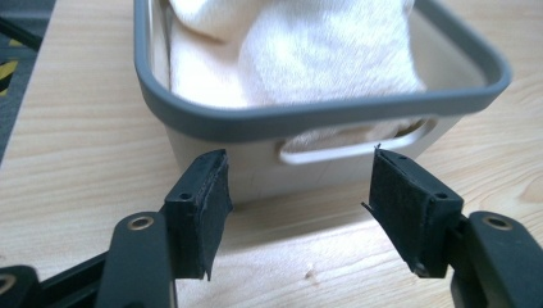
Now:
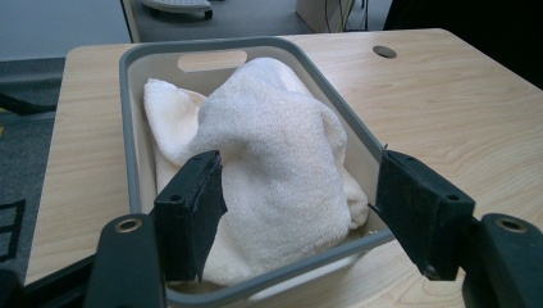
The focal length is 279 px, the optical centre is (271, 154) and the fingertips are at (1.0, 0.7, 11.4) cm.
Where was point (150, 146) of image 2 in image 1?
[163, 8]
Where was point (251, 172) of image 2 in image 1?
[293, 13]
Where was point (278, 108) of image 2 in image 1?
out of view
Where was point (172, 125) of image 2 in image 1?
out of view
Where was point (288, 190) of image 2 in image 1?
[345, 23]
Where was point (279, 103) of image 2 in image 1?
out of view
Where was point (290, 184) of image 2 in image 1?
[347, 16]
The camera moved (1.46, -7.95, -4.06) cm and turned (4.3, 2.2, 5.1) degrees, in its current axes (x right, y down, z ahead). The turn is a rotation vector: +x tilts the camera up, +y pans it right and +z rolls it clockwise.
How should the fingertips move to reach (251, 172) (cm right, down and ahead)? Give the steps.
Match in image 1: (293, 13)
Lens distortion: small
With the camera's turn undone = (293, 13) rotated by (-4.3, -2.2, -5.1) degrees = (270, 38)
Shift in y = 38 - 172 = -134 px
Pixels from centre = 38 - 154 = -116 px
Depth = (focal length * move down - pixels from centre * move ahead) / shift = (279 * (-7.95) - (-116) * (-4.06)) / (-134) = (-2218.05 - 470.96) / (-134) = -2689.01 / (-134) = 20.1 cm
Right of the camera = (x - centre x) * depth / focal length = (251 - 271) * 20.1 / 279 = -1.4 cm
Down from the camera = (y - centre y) * depth / focal length = (172 - 154) * 20.1 / 279 = 1.3 cm
Offset = (right, down, depth) - fingertips = (-1.4, 1.3, 20.1) - (1.0, 0.7, 11.4) = (-2.4, 0.6, 8.7) cm
Between the fingers? no
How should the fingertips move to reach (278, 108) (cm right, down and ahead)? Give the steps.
Match in image 1: out of view, so can't triangulate
Depth: about 19.1 cm
Right of the camera = (x - centre x) * depth / focal length = (278 - 271) * 19.1 / 279 = 0.5 cm
Down from the camera = (y - centre y) * depth / focal length = (108 - 154) * 19.1 / 279 = -3.1 cm
Offset = (right, down, depth) - fingertips = (0.5, -3.1, 19.1) - (1.0, 0.7, 11.4) = (-0.5, -3.8, 7.7) cm
Between the fingers? no
